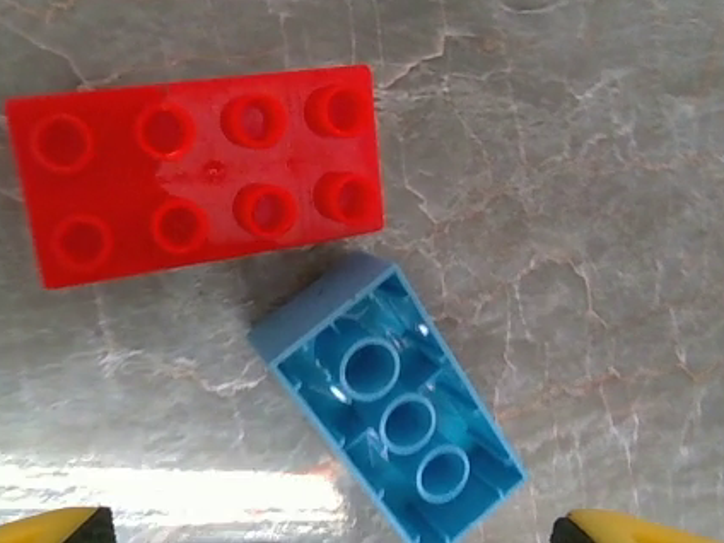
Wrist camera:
The width across the glossy red lego at (149, 178) works out to three centimetres.
The real width of the smooth light blue lego at (354, 345) is roughly three centimetres.
The longest side of the glossy red lego at (149, 178) is approximately six centimetres.
